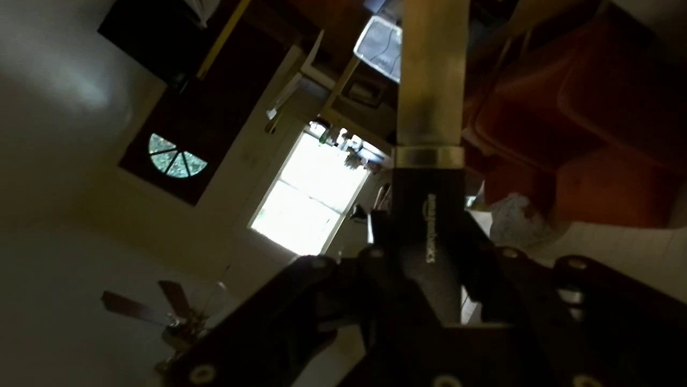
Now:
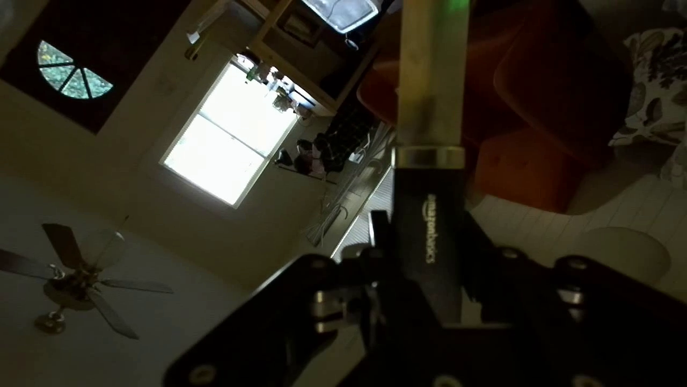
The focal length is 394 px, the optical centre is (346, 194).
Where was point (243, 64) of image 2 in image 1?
[315, 131]
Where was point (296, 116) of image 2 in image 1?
[367, 172]
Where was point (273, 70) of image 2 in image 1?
[343, 131]
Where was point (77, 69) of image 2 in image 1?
[179, 153]
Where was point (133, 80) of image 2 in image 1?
[223, 157]
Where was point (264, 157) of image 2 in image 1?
[340, 213]
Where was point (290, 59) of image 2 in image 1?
[356, 120]
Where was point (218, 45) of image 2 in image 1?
[293, 118]
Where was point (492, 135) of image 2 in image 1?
[568, 160]
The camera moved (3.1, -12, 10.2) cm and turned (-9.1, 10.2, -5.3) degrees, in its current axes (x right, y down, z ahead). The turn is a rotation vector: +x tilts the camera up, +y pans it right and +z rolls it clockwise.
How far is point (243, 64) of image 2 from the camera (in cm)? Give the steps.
Match in image 1: (315, 131)
Lens distortion: small
Without the rotation = (315, 131) rotated by (9.1, -10.2, 5.3) degrees = (249, 55)
Shift in y = 55 - 64 = -9 px, too small to triangulate
Depth ≈ 343.2 cm
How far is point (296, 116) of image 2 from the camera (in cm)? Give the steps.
Match in image 1: (367, 172)
Lens distortion: small
Without the rotation = (367, 172) rotated by (9.1, -10.2, 5.3) degrees = (301, 107)
Shift in y = 107 - 116 = -9 px, too small to triangulate
Depth ≈ 397.7 cm
